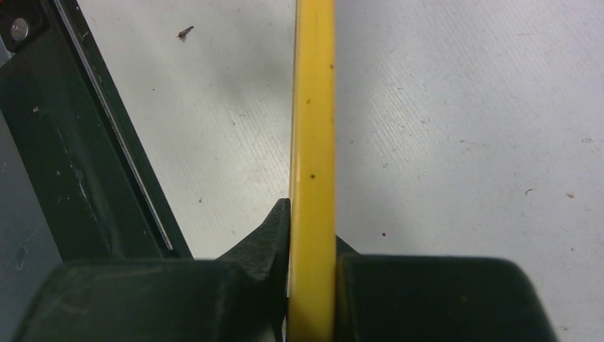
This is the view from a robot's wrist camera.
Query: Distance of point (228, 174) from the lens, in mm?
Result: It's about 324 mm away.
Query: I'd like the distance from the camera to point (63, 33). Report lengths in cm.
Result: It's 38.6 cm away.
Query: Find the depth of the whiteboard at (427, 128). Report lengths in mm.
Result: Somewhere near 274 mm.
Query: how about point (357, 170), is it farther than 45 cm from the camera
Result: nope
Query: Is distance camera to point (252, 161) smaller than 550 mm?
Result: yep
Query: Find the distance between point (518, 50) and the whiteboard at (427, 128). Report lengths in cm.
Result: Around 9.6 cm, point to point.
